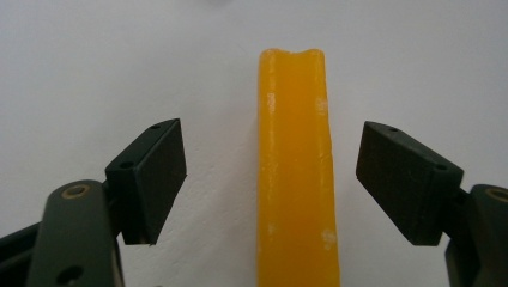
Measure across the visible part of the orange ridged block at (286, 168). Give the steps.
Actual size ≈ 2.9 cm
Edges: (259, 168), (332, 168)
Size in the image = 332 - 259 = 73 px
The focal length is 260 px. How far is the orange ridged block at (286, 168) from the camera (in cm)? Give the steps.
Distance from the camera = focal length × actual size / size in the image = 260 × 2.9 / 73 = 10.3 cm
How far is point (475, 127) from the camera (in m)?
0.18
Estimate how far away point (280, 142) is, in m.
0.10
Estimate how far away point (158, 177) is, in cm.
8.5
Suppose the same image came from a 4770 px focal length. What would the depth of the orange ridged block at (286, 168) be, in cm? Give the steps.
Distance from the camera = focal length × actual size / size in the image = 4770 × 2.9 / 73 = 189.5 cm
